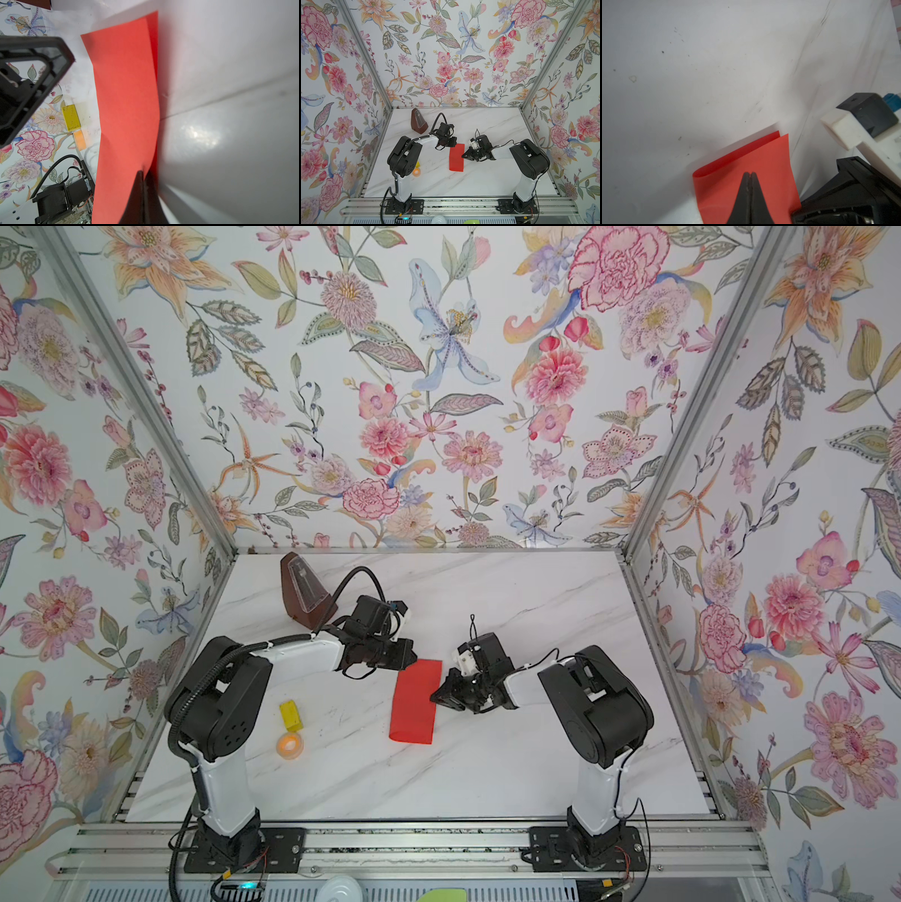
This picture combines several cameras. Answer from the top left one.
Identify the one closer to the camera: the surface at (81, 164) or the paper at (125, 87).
paper at (125, 87)

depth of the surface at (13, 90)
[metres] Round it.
0.09

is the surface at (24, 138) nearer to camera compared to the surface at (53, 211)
Nope

